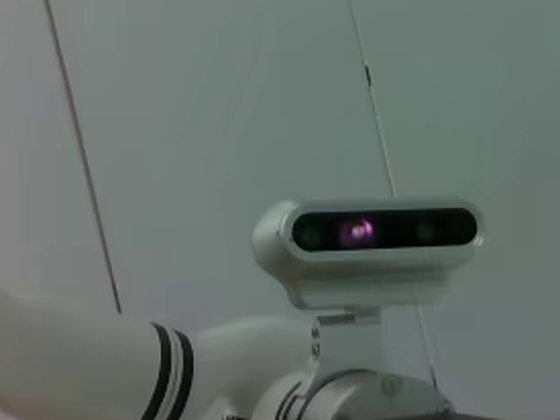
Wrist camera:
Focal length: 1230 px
Operator: How much distance separates the camera from the point at (x=121, y=288)?
(a) 0.69 m (b) 1.66 m (c) 2.59 m (d) 1.07 m
Robot: (b)
Operator: Less than 3 m from the camera: is that where the point at (x=174, y=5) is?
(a) No (b) Yes
Robot: (b)
Operator: Find the distance between the point at (x=194, y=200) and the point at (x=174, y=5).
(a) 0.18 m (b) 0.12 m (c) 0.26 m
Robot: (c)
Operator: How far does the point at (x=123, y=231) lie from the point of view of this shot?
(a) 1.67 m (b) 0.92 m (c) 3.03 m (d) 0.50 m
Robot: (a)
